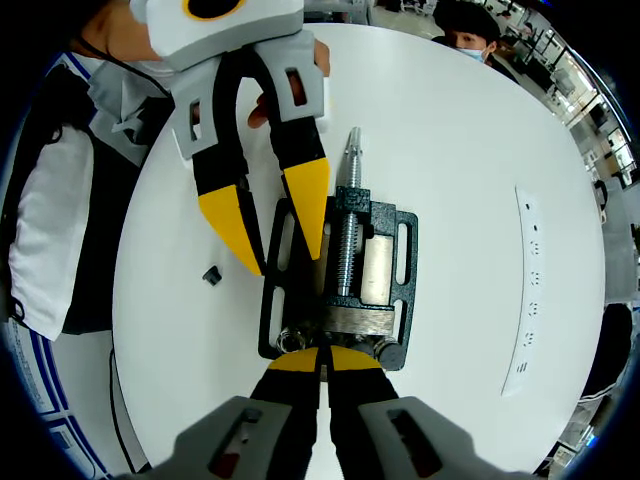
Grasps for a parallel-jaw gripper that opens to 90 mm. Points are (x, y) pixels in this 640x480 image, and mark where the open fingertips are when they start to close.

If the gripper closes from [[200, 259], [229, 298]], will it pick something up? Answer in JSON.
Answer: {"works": true}

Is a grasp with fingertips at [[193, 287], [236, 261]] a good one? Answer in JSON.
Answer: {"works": true}

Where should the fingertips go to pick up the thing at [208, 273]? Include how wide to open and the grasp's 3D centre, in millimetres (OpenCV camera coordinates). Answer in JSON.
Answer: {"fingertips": [[205, 264], [227, 289]], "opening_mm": 36, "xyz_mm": [-106, 30, 189]}

